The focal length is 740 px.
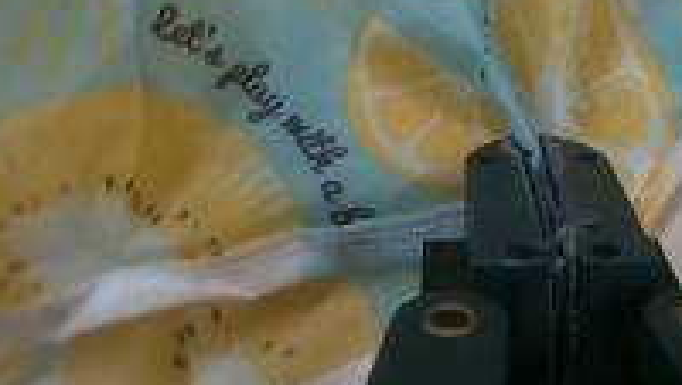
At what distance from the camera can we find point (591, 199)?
8.7 cm

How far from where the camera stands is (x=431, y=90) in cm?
11.6

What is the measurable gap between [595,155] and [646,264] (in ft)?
0.090

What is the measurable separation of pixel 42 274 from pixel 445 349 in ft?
0.196

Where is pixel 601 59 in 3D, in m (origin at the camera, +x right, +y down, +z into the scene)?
(0.045, -0.023, 0.121)

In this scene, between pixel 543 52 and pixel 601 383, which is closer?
pixel 601 383

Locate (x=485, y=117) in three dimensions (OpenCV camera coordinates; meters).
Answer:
(0.023, -0.012, 0.113)

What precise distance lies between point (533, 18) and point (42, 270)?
83 millimetres

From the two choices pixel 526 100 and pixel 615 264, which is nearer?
pixel 615 264

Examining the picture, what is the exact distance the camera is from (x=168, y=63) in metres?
0.118

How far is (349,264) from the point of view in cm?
10.3

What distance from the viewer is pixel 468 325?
0.071m

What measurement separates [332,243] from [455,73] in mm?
34

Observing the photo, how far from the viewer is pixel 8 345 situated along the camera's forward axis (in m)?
0.100

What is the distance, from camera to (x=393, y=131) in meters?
0.112

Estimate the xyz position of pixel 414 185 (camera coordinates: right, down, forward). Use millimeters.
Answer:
(11, -1, 108)

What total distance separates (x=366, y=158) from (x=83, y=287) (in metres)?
0.041

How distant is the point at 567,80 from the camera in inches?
4.64

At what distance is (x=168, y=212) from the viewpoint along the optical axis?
4.27 inches

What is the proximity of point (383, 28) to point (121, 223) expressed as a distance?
0.049 meters

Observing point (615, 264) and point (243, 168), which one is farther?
point (243, 168)
